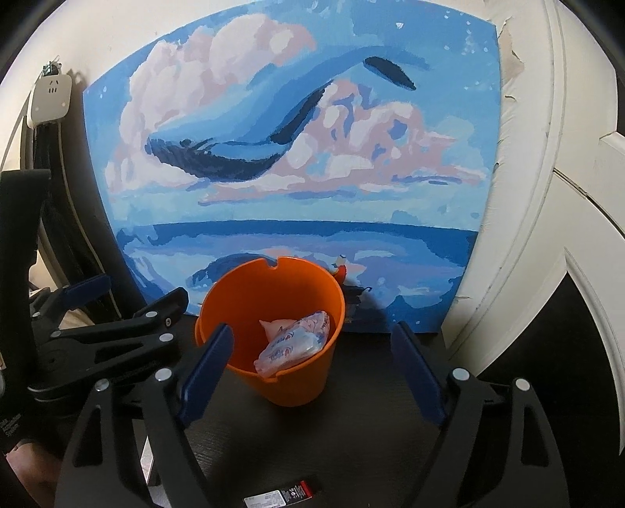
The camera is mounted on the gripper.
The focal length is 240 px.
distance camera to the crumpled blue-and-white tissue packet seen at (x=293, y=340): 165mm.
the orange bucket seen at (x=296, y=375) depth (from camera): 156mm.
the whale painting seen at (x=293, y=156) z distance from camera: 195mm.
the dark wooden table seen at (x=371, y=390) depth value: 258mm.
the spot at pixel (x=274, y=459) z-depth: 199mm.
